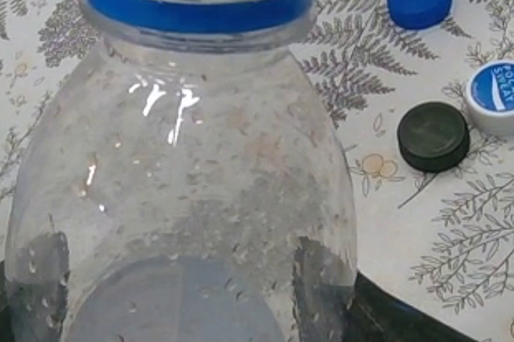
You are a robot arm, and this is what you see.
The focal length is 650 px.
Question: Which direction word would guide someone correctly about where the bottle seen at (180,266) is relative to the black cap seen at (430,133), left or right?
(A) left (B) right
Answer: A

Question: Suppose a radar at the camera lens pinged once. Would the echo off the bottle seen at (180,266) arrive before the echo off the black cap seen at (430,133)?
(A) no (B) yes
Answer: B

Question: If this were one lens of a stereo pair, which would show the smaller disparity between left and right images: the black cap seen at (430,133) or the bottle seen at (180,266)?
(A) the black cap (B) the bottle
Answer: A

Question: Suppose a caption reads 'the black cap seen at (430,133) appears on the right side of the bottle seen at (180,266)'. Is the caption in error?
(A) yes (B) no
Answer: B

